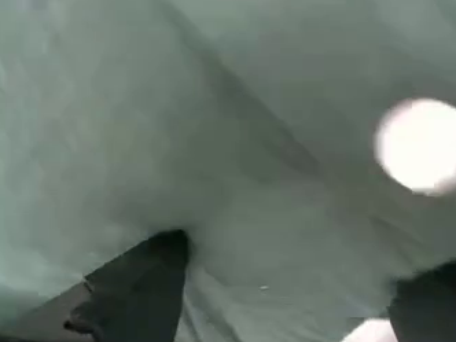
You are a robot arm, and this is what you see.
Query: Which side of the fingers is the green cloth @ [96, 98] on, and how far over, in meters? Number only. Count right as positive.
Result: -0.043
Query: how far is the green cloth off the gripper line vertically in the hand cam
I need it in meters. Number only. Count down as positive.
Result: -0.036
